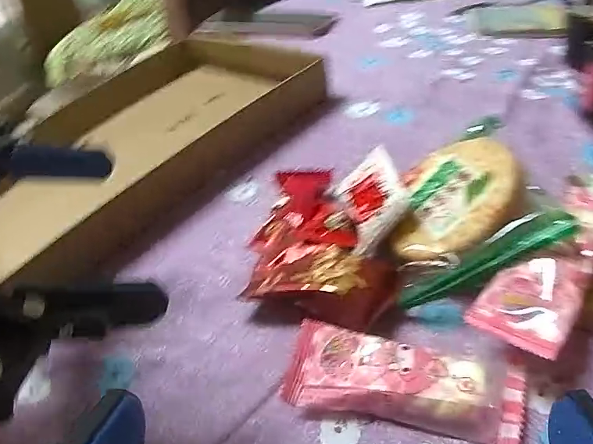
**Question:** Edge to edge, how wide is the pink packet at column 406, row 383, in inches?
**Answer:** 1.3 in.

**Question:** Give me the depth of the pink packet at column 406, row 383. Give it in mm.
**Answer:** 177 mm.

